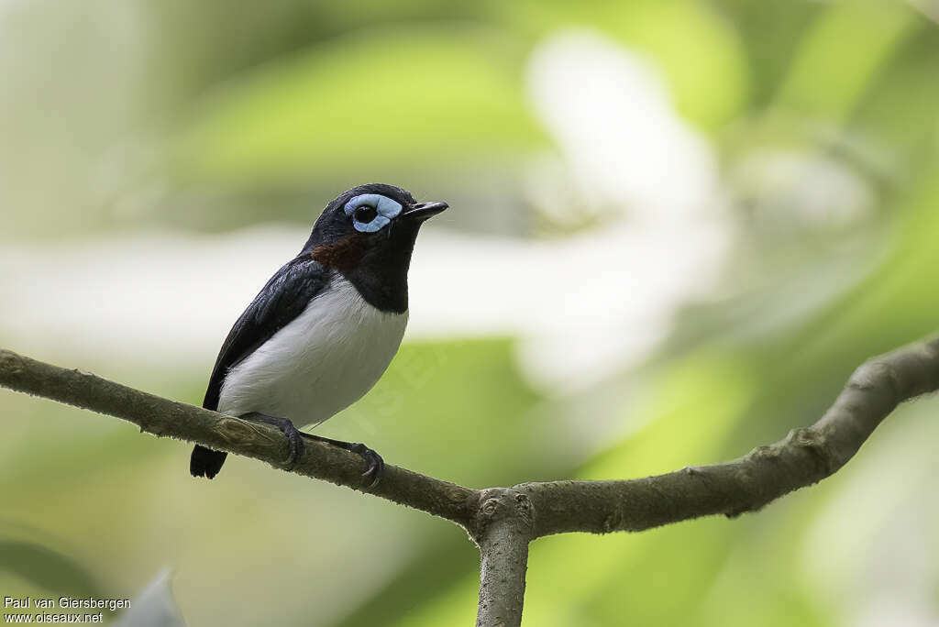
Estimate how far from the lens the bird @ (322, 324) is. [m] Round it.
Roughly 0.34 m from the viewpoint.
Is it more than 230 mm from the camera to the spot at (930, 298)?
Yep
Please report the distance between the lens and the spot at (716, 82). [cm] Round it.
Roughly 44 cm.
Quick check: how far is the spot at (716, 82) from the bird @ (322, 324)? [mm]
approx 164 mm
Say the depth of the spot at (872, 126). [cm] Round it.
It's 43 cm away.
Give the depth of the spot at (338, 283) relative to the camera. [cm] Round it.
Depth: 35 cm.
